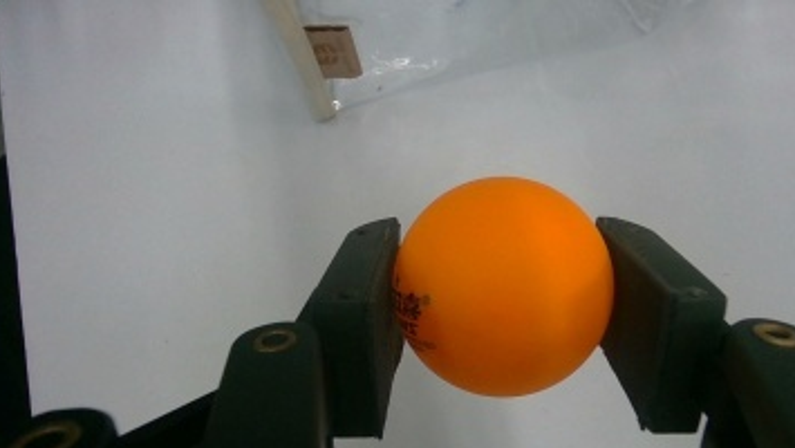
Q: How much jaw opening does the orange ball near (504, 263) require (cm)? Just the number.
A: 4.1
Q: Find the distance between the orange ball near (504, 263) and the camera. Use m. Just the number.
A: 0.085
